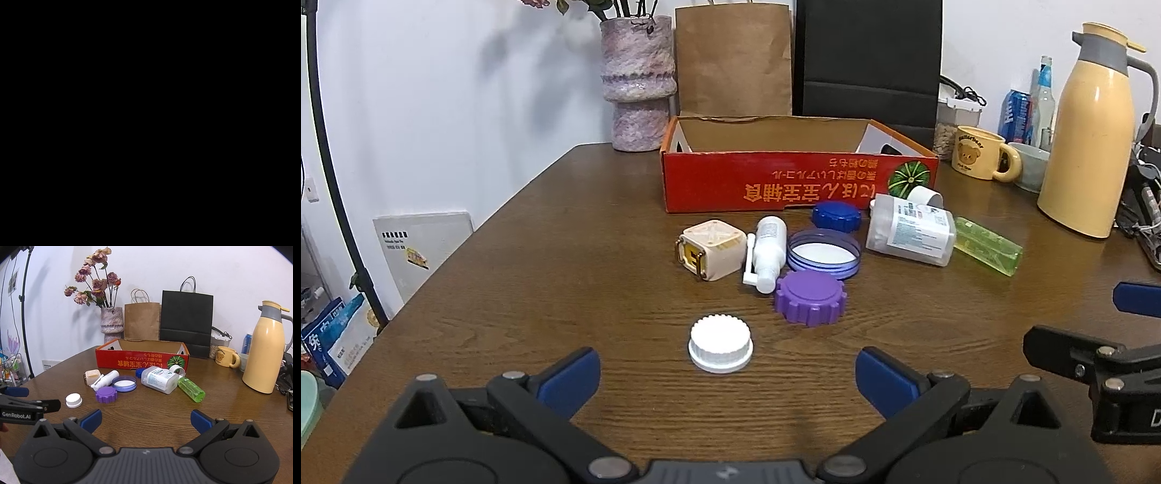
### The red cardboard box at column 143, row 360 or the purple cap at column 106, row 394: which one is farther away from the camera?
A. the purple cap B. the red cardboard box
B. the red cardboard box

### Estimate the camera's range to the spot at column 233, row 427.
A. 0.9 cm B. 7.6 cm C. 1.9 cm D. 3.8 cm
B. 7.6 cm

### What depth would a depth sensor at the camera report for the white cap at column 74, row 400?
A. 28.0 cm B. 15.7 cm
A. 28.0 cm

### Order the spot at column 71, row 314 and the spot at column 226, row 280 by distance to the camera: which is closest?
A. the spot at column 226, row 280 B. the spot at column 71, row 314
A. the spot at column 226, row 280

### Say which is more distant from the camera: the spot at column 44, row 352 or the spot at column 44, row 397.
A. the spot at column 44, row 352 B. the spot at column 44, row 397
A. the spot at column 44, row 352

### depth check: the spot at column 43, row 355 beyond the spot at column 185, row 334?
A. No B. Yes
B. Yes

